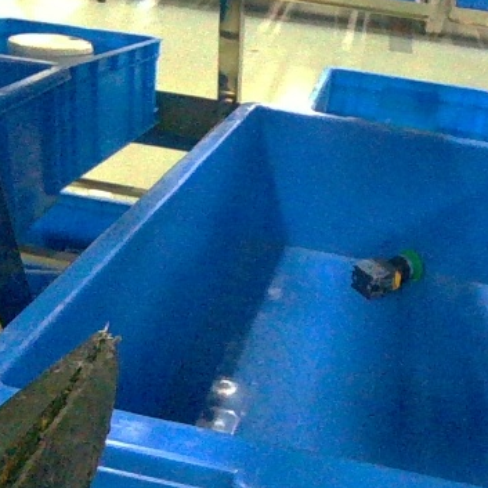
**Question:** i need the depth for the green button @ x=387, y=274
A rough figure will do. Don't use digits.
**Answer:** Twenty-four inches.

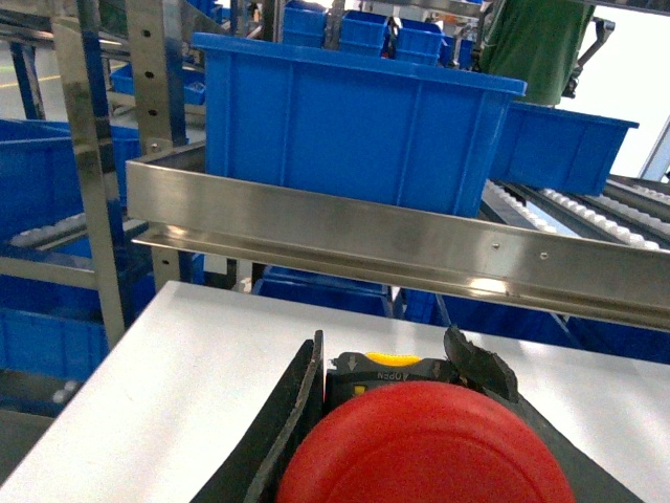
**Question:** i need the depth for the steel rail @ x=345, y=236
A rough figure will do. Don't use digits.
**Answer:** Twenty inches.

